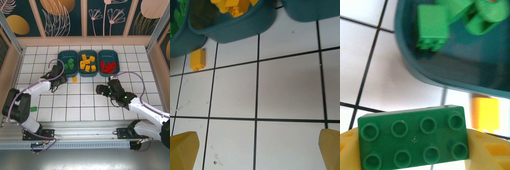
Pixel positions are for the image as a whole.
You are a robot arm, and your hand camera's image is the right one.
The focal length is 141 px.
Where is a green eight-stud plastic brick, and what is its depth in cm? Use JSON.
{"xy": [412, 141], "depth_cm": 7.5}
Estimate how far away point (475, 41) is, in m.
0.19
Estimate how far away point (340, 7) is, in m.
0.17
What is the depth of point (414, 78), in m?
0.17
